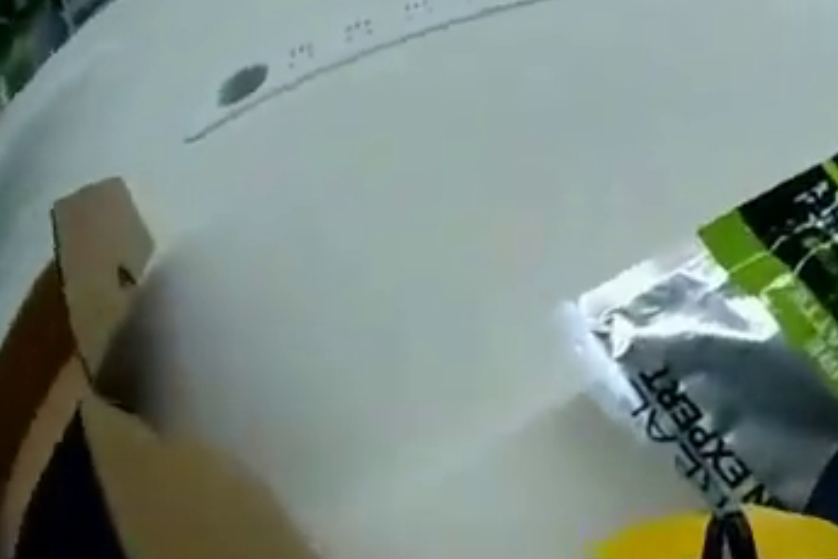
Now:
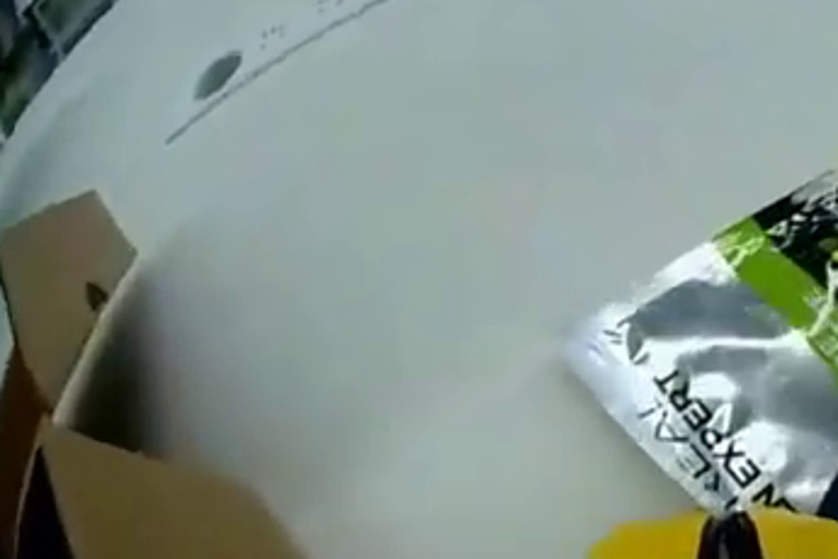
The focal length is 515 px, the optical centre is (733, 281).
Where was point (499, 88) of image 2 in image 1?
[518, 141]
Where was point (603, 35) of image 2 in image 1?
[614, 99]
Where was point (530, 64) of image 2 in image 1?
[547, 121]
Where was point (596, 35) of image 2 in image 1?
[607, 99]
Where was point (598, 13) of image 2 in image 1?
[610, 77]
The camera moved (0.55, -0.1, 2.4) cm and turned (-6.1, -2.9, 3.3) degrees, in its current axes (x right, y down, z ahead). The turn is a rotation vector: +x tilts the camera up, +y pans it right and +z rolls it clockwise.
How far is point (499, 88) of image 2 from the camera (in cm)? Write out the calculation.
Same point in image 1: (518, 141)
Lens distortion: too large to triangulate
Depth by eye ≈ 18.5 cm
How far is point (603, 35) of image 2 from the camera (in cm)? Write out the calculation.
Same point in image 1: (614, 99)
Lens distortion: too large to triangulate
Depth by eye ≈ 20.8 cm
